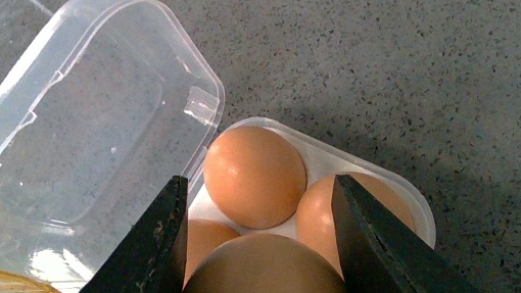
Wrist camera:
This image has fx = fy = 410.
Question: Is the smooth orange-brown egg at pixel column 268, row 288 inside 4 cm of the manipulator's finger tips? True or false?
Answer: true

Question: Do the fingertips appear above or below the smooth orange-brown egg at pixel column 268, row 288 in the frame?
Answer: above

